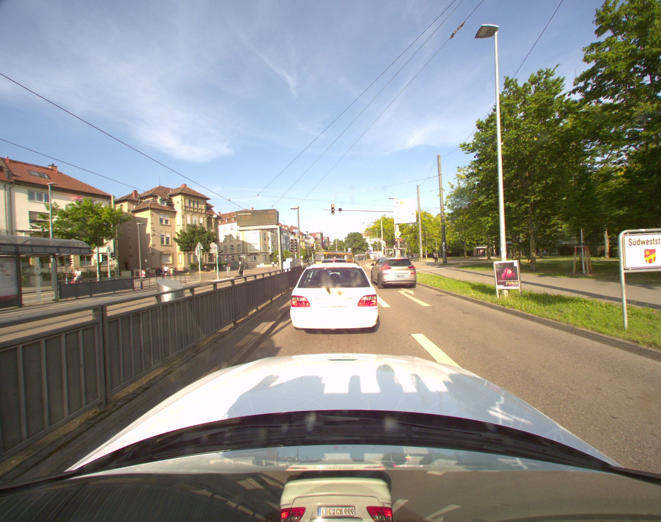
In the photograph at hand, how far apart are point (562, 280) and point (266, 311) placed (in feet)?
39.1

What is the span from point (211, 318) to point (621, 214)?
1408 centimetres

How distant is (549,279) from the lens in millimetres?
11009

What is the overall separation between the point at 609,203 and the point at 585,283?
345 centimetres

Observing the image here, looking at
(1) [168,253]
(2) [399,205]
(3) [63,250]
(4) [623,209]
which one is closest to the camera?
(4) [623,209]

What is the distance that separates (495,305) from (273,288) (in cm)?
681

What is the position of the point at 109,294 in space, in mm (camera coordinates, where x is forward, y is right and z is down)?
(14570, -13328, 2052)

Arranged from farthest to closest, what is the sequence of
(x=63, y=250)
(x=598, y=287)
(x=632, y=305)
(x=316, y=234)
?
(x=316, y=234), (x=63, y=250), (x=598, y=287), (x=632, y=305)

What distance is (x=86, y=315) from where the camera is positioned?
29.2 ft

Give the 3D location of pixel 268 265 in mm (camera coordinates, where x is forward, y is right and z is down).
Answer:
(74723, -20077, 1694)

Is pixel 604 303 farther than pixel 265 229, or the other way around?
pixel 265 229

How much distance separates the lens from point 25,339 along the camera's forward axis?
595cm

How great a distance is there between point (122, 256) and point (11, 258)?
45.1 metres

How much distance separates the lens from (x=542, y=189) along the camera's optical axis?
48.9 ft

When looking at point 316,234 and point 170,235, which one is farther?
point 170,235

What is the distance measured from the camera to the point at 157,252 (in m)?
46.0

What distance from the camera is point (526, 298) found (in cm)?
743

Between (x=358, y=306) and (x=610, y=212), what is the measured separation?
452 inches

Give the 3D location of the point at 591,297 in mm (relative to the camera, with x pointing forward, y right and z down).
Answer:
(6854, 7102, 1045)

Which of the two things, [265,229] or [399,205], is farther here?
[399,205]

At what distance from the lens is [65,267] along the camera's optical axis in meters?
34.7

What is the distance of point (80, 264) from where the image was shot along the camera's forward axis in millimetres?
35199

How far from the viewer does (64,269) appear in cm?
3344
